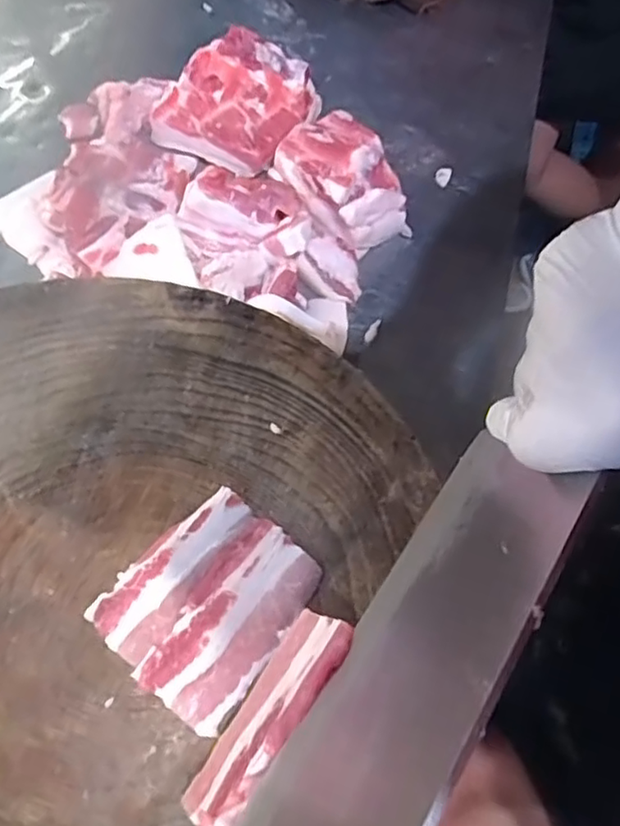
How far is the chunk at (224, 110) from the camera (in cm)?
58.5
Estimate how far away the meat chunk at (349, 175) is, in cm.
55.6
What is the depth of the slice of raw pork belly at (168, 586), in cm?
32.0
